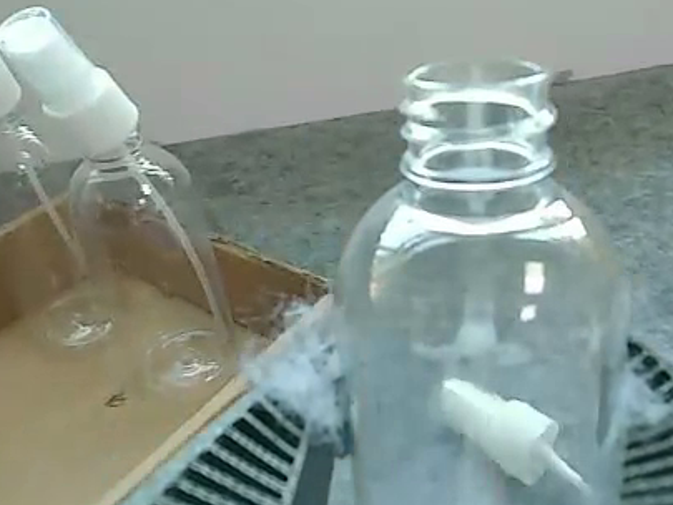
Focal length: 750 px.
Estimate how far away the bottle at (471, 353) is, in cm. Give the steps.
True span ≈ 4.2 cm
Edge pixels: (344, 353), (623, 353)
Span in pixels = 623 − 344 = 279 px
Depth = focal length × true span ÷ span in pixels = 750 × 4.2 ÷ 279 = 11.3 cm
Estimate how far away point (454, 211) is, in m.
0.108
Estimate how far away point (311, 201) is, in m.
0.398
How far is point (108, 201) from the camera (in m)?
0.247
